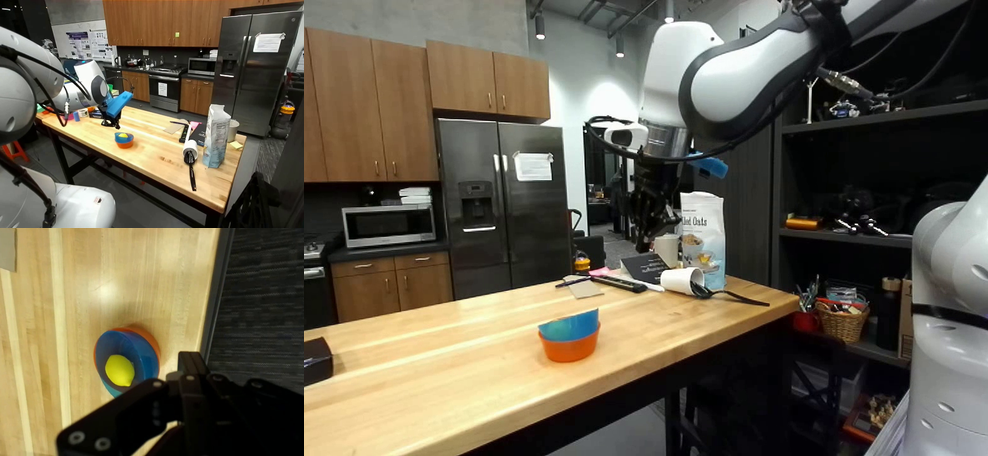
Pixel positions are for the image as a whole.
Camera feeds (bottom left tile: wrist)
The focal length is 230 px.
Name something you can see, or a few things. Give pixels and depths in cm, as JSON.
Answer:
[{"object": "orange bowl", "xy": [153, 340], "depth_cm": 38.6}, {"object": "blue bowl", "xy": [142, 354], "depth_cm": 33.1}, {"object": "tabletop", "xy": [152, 285], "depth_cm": 37.5}, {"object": "yellow lemon", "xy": [119, 370], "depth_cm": 38.0}]

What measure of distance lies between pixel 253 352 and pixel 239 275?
0.45 metres

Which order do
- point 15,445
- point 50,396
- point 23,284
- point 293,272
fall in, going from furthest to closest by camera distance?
point 293,272
point 15,445
point 50,396
point 23,284

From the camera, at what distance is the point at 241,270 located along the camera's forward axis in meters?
1.24

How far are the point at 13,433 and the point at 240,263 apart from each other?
1.24 meters

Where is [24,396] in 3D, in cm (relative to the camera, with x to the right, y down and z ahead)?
(-31.7, 13.5, 57.4)

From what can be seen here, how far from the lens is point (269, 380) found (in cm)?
139.0

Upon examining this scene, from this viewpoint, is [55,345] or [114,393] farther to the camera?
[55,345]

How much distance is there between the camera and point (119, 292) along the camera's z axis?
0.40m

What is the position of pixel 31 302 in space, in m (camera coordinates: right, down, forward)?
(-0.246, -0.081, 0.472)

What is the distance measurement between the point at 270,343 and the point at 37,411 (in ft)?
4.00

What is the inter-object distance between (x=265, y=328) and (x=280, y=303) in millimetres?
152

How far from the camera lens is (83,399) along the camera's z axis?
507 millimetres

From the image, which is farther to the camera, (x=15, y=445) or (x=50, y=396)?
(x=15, y=445)

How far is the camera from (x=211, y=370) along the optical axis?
4.910 feet

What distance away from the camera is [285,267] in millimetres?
1175

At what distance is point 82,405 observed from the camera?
0.52 metres

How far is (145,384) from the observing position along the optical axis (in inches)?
4.64
